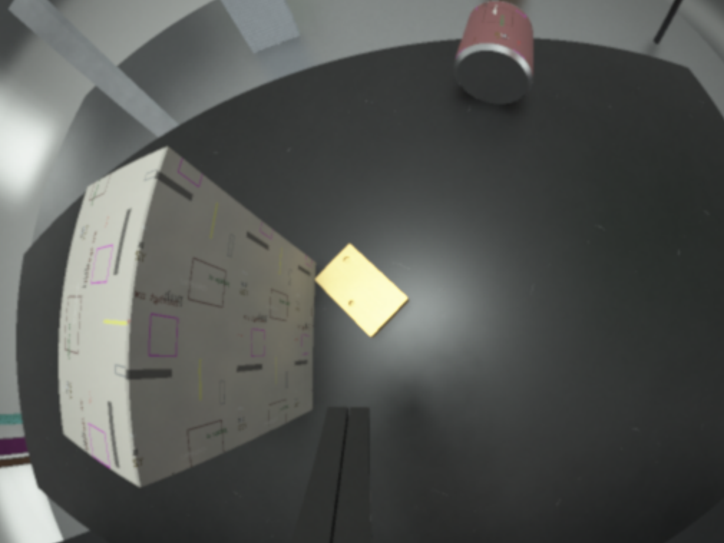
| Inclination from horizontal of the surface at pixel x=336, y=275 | 0 degrees |
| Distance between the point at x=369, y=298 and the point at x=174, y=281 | 5.6 in |
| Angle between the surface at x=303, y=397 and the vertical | 0 degrees |
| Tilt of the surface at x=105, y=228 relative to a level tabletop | 0 degrees |
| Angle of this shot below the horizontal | 72 degrees |
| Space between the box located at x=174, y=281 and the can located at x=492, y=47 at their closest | 8.4 in |
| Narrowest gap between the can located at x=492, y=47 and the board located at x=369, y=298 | 7.4 in |
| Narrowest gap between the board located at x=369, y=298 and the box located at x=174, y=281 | 0.2 in |
